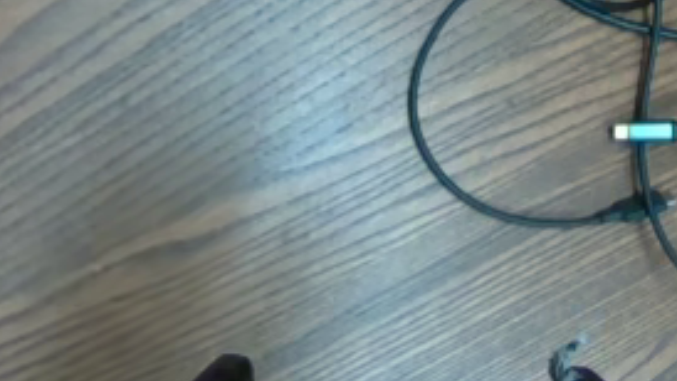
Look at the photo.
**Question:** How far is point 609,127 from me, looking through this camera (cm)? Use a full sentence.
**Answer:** Point 609,127 sits 39.7 cm from the camera.

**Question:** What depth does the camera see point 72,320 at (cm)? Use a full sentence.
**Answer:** Relative to the camera, point 72,320 sits at a depth of 37.0 cm.

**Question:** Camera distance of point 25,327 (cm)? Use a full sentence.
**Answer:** By my estimate, point 25,327 is 36.8 cm from the camera.

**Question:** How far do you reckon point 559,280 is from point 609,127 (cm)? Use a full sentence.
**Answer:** From point 559,280 to point 609,127 it is 8.1 cm.

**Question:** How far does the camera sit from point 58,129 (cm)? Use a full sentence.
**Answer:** The camera sees point 58,129 at a depth of 36.7 cm.

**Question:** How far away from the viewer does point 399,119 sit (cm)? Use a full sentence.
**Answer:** The depth of point 399,119 is 38.5 cm.

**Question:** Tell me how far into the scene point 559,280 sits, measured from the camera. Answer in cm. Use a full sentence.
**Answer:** Along the camera's viewing axis, point 559,280 is 39.6 cm out.

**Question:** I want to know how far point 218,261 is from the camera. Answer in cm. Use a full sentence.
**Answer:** Along the camera's viewing axis, point 218,261 is 37.7 cm out.

